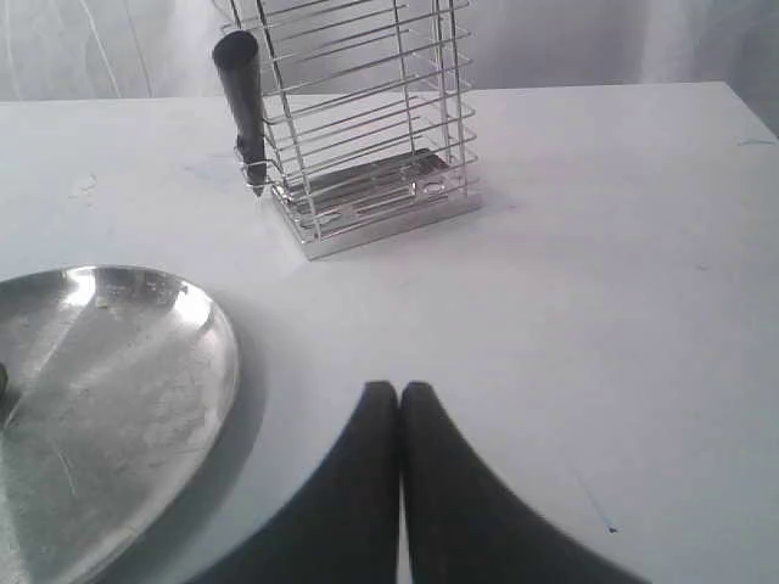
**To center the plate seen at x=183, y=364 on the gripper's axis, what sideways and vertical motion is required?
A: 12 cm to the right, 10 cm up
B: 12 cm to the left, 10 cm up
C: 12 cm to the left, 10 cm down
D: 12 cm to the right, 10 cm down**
C: 12 cm to the left, 10 cm down

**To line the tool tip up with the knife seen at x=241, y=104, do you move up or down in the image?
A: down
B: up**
B: up

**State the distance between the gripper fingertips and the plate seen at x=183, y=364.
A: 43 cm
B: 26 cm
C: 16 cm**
B: 26 cm

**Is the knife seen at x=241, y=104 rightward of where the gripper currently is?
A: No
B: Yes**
A: No

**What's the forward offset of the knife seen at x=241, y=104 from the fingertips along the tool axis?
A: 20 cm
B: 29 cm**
B: 29 cm

